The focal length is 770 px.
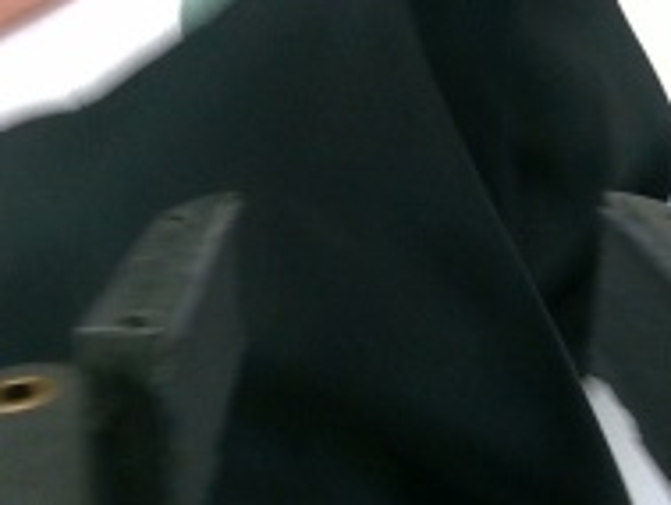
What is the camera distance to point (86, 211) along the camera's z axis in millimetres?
178

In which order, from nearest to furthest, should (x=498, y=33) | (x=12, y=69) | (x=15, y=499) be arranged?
(x=15, y=499)
(x=498, y=33)
(x=12, y=69)

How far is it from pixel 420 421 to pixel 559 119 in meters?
0.088

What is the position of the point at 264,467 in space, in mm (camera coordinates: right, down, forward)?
(-16, 50, 185)

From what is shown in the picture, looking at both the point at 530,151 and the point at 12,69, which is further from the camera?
the point at 12,69

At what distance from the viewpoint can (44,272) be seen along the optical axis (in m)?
0.177

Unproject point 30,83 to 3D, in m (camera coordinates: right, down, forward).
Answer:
(-0.148, -0.082, 0.371)

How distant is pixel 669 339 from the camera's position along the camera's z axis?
82 mm

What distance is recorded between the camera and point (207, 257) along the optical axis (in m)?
0.088

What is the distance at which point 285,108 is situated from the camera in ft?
0.555

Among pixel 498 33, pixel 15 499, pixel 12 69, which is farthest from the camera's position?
pixel 12 69

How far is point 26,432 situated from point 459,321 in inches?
4.65

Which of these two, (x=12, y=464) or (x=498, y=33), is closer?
(x=12, y=464)

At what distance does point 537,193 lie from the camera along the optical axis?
20.8 cm

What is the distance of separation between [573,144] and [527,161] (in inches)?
0.54

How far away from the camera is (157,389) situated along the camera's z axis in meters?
0.071

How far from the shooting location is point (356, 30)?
0.165 meters

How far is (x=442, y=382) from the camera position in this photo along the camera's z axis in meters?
0.171

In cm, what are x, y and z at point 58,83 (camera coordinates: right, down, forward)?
(-13.3, -8.1, 36.8)

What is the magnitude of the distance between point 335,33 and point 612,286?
94 mm

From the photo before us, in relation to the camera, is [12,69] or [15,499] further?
[12,69]

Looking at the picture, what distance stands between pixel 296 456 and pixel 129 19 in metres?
0.290
